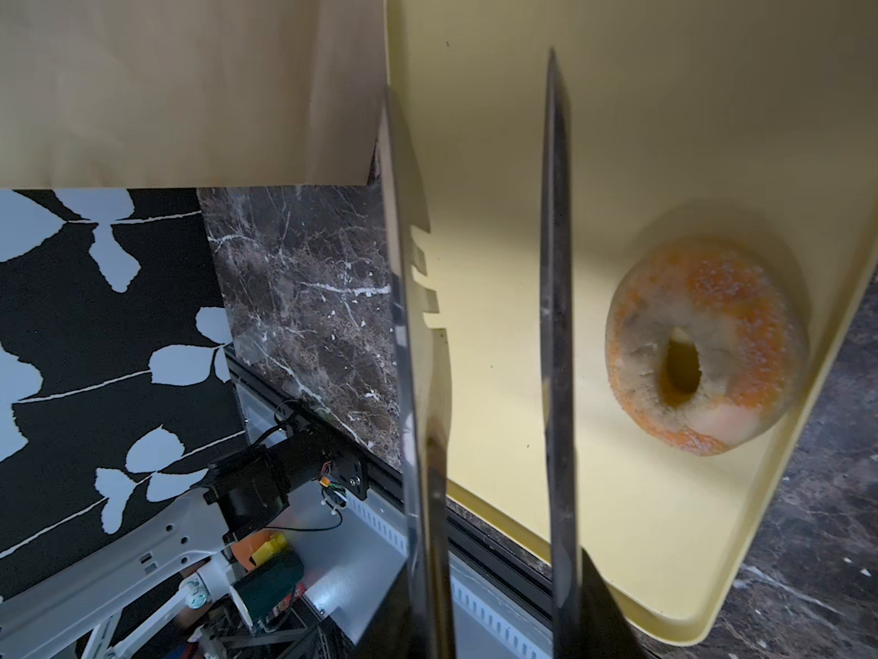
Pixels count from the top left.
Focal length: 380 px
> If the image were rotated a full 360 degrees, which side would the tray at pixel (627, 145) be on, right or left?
Right
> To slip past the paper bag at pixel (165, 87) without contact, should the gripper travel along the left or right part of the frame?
Right
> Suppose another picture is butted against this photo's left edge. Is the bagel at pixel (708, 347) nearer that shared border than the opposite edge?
No
